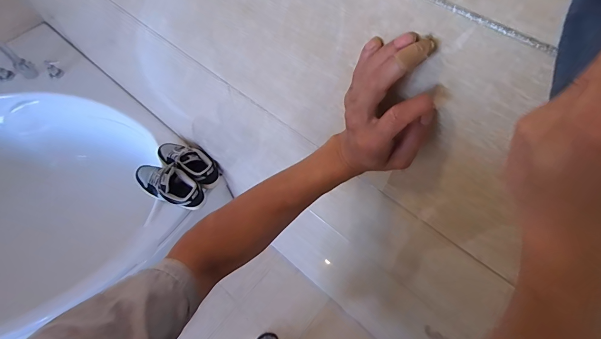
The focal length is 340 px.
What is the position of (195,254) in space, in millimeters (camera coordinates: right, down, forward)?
(-125, 102, 401)

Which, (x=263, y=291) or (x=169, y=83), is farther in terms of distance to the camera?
(x=169, y=83)

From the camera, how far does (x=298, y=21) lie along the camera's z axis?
363mm

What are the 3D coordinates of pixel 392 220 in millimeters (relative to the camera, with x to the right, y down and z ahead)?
(423, 235, 1550)

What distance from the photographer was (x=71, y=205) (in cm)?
182.9

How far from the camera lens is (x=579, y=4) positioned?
0.594ft

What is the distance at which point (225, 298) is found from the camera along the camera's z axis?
1543mm

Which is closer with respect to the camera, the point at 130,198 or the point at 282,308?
the point at 282,308

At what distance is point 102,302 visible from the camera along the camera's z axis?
1.079ft

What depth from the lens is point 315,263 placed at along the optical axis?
156.3 centimetres

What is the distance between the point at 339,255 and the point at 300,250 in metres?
0.183

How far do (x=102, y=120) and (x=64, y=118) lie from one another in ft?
0.499

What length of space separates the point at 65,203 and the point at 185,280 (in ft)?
6.011

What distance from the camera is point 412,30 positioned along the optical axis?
0.896 feet

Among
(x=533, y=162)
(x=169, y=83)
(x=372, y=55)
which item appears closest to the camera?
(x=533, y=162)

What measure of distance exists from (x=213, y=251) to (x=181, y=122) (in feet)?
4.828

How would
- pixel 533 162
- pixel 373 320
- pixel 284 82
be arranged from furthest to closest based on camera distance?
pixel 373 320, pixel 284 82, pixel 533 162

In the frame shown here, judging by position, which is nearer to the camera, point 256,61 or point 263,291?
point 256,61

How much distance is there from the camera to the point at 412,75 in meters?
0.306

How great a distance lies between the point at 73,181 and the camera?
1.779 meters

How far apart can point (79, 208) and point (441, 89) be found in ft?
6.778

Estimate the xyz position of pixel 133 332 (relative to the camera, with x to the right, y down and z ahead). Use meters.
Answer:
(-0.151, 0.147, 0.305)

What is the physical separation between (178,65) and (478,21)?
1624 mm
